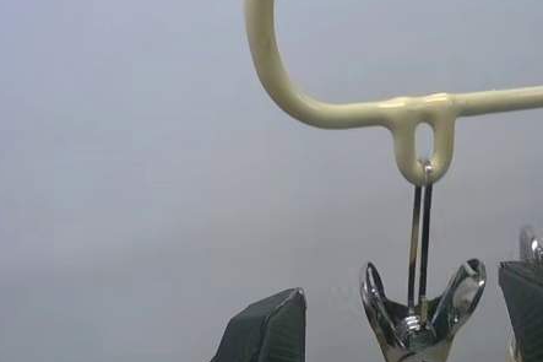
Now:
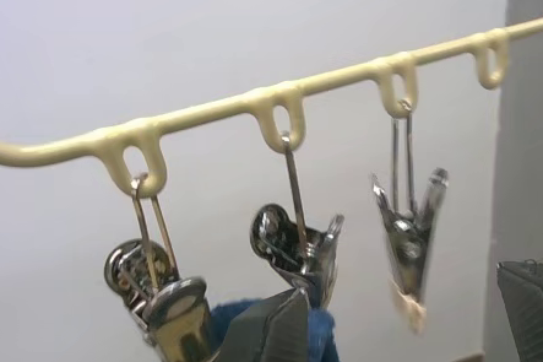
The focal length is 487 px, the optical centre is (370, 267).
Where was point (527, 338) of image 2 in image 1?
on the gripper
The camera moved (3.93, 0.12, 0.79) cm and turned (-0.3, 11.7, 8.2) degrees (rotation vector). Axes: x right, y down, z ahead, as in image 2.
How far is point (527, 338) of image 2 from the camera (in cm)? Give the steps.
Same point in image 1: it moves with the camera, so can't triangulate
Depth ~ 8.9 cm
